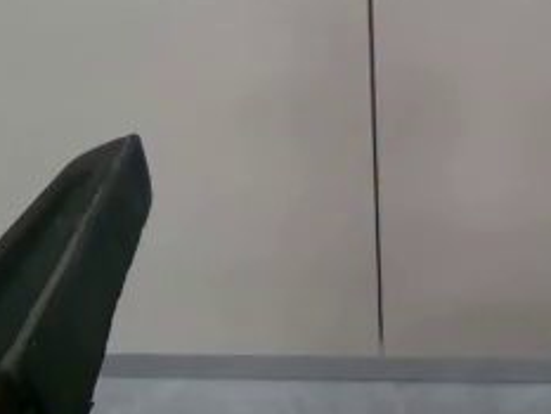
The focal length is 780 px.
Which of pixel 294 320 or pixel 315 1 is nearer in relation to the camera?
pixel 315 1

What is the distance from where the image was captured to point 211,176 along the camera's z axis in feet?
2.153

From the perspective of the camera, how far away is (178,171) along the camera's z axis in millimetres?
655

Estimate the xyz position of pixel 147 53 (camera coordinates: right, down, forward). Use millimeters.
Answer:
(-91, -112, 581)

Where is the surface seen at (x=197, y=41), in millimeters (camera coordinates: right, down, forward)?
(-54, -119, 570)

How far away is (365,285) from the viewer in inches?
28.69

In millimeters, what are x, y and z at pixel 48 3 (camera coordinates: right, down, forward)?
(-155, -142, 563)

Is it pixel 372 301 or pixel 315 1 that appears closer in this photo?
pixel 315 1

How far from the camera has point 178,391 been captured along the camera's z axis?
932mm

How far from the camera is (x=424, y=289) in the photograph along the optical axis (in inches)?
28.54

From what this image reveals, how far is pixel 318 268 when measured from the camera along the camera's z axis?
2.360ft

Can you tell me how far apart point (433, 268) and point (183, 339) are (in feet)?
0.881

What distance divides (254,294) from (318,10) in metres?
0.309

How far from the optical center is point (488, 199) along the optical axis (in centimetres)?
64.1

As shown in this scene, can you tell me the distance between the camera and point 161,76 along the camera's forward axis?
0.594 metres

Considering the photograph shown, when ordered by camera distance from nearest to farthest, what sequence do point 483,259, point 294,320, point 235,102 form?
point 235,102, point 483,259, point 294,320

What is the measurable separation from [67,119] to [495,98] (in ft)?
1.084

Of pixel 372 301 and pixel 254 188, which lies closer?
pixel 254 188

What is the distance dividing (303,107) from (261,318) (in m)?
0.258

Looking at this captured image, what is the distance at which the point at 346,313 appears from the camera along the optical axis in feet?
2.498

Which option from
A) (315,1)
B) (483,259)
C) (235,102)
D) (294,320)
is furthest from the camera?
(294,320)

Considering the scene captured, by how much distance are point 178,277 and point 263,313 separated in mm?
91
